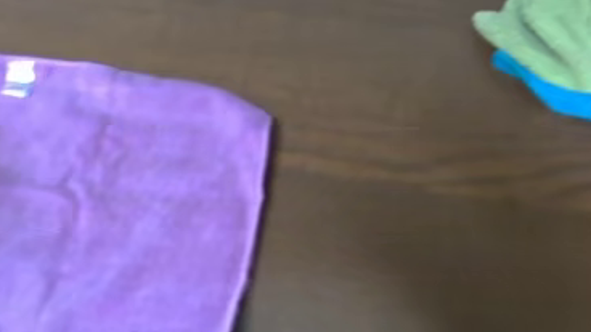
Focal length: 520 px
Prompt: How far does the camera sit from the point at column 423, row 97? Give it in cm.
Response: That's 48.7 cm.

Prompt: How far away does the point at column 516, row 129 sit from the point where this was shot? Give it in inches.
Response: Close to 18.5 in.

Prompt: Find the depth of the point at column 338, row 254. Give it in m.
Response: 0.401 m.

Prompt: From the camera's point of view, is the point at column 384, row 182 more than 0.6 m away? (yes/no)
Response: no

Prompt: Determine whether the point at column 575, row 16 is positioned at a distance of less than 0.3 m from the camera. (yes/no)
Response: no

